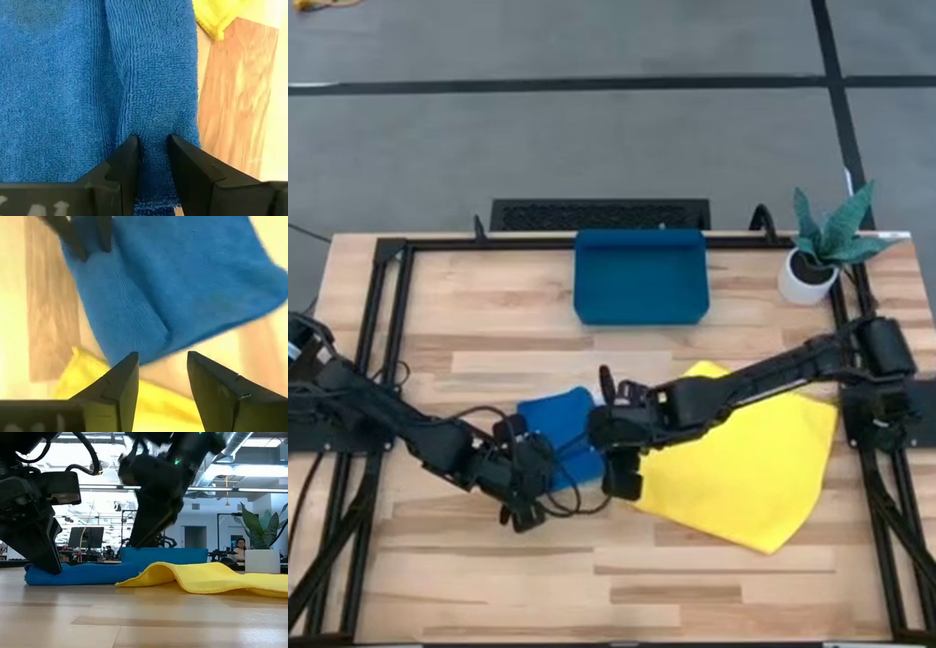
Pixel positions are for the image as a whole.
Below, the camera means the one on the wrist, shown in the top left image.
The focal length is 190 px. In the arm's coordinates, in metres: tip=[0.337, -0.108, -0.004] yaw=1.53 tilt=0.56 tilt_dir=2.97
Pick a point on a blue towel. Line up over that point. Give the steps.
Blue towel: at (165, 60)
Going straight down, the gripper lands at: (152, 143)
Gap right in the picture ≈ 0.007 m
Gap up in the picture ≈ 0.046 m
Picture right, in the arm's axes = (cos(yaw), sin(yaw)) = (cos(1.53), sin(1.53)) = (0.041, 0.999)
Picture up, in the arm's axes = (-sin(yaw), cos(yaw)) = (-0.999, 0.041)
Move = gap right * picture right + gap up * picture up = 0.007 * (0.041, 0.999) + 0.046 * (-0.999, 0.041) = (-0.046, 0.009) m
Target = tip + move = (0.337, -0.108) + (-0.046, 0.009) = (0.291, -0.099) m
Distance to move = sqrt((-0.046)^2 + 0.009^2) = 0.047 m
Lined up to begin with (within 0.02 m)? 0.047 >= 0.02, so no
